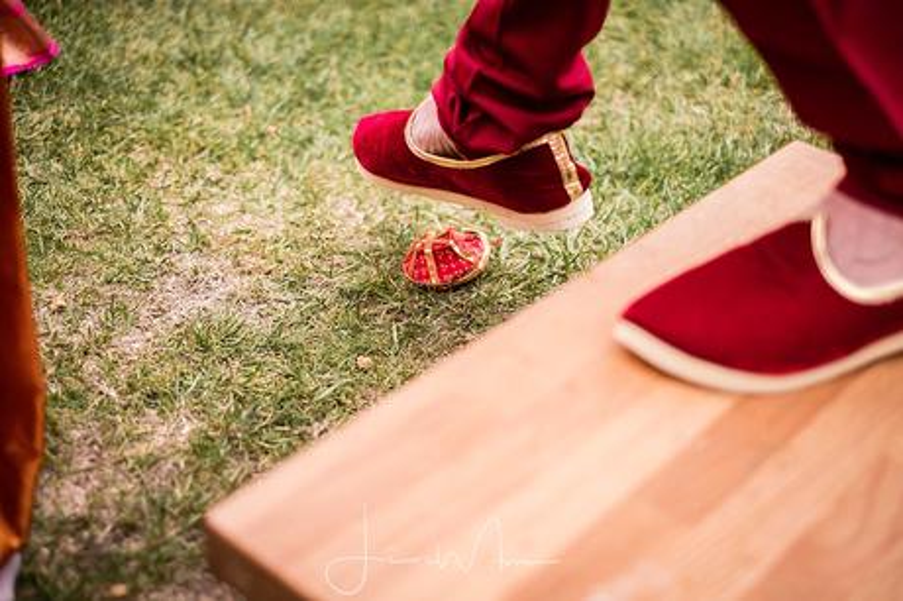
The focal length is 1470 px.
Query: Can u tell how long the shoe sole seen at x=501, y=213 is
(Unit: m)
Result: Roughly 0.26 m at its longest.
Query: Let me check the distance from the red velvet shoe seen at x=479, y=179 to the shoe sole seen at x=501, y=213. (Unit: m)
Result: I get 0.05 m.
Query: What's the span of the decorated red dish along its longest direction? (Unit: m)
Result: Around 0.11 m long.
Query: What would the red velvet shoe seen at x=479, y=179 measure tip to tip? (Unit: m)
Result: It's 0.27 m long.
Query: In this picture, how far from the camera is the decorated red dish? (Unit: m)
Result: I'd say 1.75 m.
